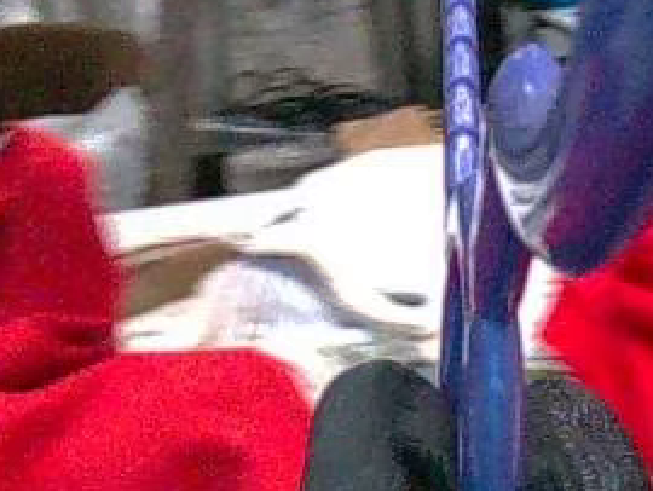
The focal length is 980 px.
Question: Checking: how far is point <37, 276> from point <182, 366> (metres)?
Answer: 0.086m

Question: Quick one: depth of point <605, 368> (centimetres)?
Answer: About 27.9cm from the camera.

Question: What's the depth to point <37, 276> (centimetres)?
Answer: Depth: 29.6cm.

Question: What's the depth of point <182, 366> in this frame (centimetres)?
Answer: I'd estimate 23.1cm.

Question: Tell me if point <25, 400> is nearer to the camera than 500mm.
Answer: yes

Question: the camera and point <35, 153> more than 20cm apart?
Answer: yes

